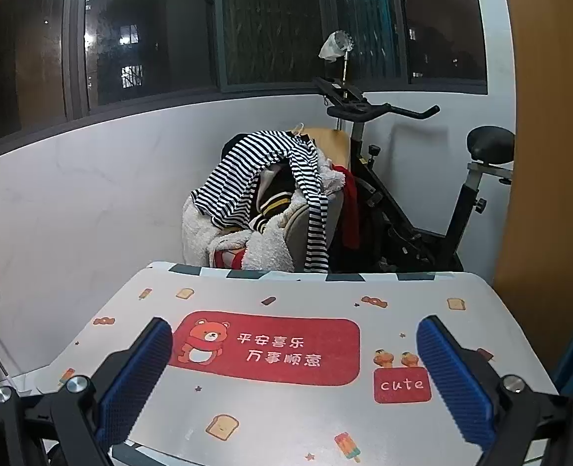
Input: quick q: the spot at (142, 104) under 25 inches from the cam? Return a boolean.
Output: false
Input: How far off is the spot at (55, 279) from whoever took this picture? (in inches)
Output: 40.7
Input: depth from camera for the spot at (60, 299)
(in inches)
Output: 41.9
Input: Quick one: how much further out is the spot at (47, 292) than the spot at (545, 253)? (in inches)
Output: 20.3
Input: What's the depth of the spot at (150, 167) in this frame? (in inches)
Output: 46.7
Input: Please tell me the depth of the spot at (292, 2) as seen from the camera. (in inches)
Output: 59.3
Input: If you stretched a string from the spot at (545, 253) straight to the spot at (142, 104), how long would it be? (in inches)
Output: 60.7
